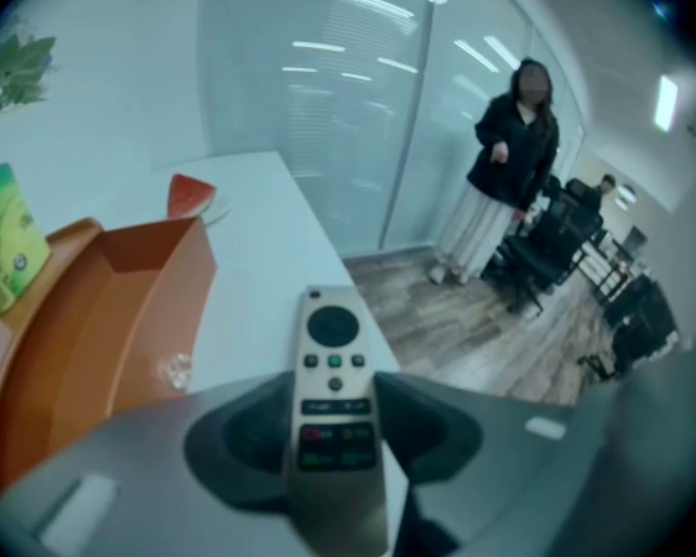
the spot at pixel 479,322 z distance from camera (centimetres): 115.5
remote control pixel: 333,397
